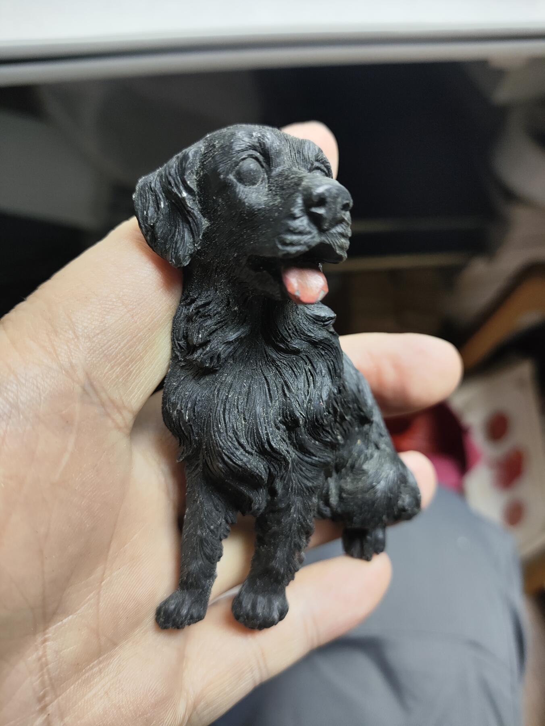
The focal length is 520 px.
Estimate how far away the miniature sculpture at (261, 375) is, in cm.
11.6
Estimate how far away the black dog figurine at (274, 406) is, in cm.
11.6
